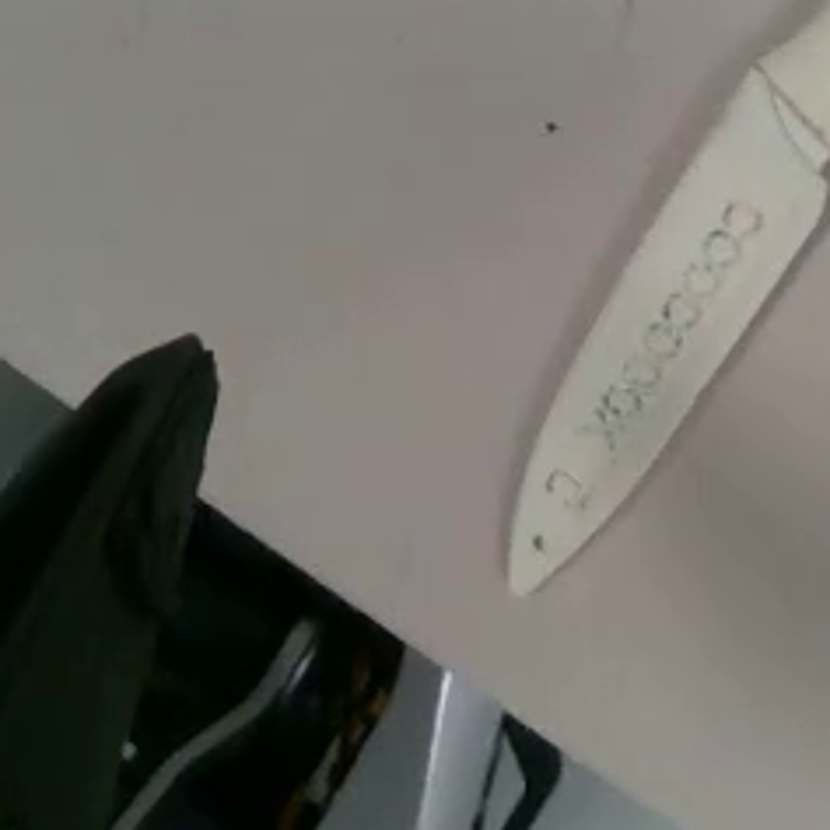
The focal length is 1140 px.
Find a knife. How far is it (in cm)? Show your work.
Pixel: (740, 264)
Edge pixels: (708, 137), (824, 210)
Span in pixels = √((824 - 708)² + (210 - 137)²) = 137 px
Real span ≈ 2.7 cm
Distance from the camera = focal length · real span / span in pixels = 1140 · 2.7 / 137 = 22.5 cm
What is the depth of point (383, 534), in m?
0.248
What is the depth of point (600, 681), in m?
0.246
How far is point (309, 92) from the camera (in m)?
0.243
